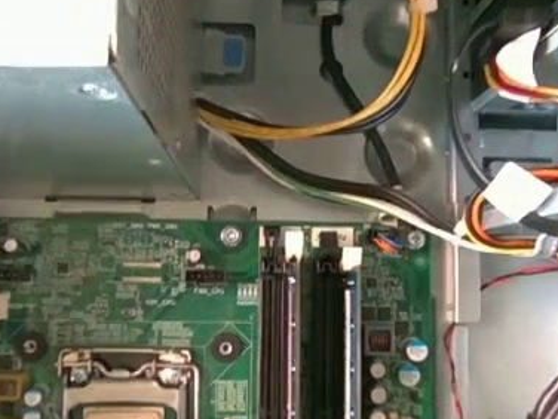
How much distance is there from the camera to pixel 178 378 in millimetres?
221

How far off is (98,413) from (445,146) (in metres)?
0.176

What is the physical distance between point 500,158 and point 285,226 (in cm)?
9.4

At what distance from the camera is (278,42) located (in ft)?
0.831

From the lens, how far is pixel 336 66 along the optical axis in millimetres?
250

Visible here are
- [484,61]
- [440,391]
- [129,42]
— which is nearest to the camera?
[129,42]

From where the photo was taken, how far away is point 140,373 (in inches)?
8.65

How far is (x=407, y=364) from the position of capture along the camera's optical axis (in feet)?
0.726

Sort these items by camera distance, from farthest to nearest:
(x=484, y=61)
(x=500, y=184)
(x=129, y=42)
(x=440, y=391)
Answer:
(x=440, y=391) → (x=484, y=61) → (x=500, y=184) → (x=129, y=42)

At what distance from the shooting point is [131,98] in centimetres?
10.9

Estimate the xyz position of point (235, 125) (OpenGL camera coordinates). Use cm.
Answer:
(-1.6, 3.0, -21.7)

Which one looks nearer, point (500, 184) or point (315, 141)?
point (500, 184)

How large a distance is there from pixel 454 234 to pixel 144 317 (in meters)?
0.123

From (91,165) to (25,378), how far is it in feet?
0.325

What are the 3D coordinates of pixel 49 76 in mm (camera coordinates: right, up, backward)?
(-37, 22, -97)

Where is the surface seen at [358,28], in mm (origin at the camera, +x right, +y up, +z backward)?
(34, 77, -256)

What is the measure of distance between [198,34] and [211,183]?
2.28 inches

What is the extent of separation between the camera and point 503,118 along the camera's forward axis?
248 mm

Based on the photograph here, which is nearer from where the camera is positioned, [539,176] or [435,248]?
[539,176]

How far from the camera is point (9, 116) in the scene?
120 mm

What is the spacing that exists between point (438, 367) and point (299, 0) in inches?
6.47

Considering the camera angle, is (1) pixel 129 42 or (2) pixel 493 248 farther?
(2) pixel 493 248

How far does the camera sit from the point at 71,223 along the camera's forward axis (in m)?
0.229
